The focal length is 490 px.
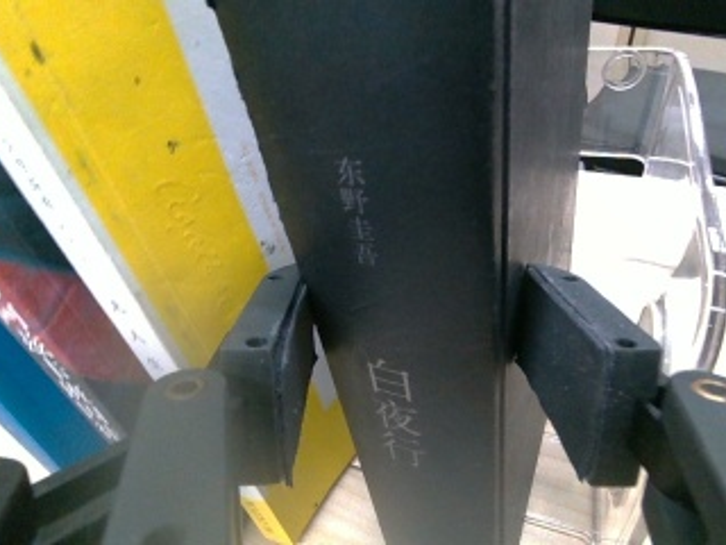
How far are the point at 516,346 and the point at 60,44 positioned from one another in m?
0.10

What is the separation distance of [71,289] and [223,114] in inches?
2.26

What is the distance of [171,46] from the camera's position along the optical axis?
0.11 m

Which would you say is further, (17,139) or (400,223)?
(17,139)

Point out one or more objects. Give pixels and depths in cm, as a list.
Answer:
- yellow book (150, 148): 11.3 cm
- black book (427, 171): 6.6 cm

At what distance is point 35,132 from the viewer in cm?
9.4

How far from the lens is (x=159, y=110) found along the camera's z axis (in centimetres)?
11.3

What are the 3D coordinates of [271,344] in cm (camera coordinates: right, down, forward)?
(-1.4, 1.1, 7.4)

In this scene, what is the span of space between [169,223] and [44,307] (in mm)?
36

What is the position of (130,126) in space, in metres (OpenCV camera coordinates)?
(-0.051, -0.032, 0.109)

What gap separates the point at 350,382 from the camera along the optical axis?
98 millimetres

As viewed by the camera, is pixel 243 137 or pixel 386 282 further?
pixel 243 137

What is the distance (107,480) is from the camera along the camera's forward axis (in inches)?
2.57

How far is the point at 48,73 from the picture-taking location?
3.71 inches

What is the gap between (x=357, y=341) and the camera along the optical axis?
0.09m

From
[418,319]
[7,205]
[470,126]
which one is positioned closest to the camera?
[470,126]

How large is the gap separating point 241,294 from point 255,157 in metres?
0.04

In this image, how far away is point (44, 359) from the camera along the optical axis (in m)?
0.13
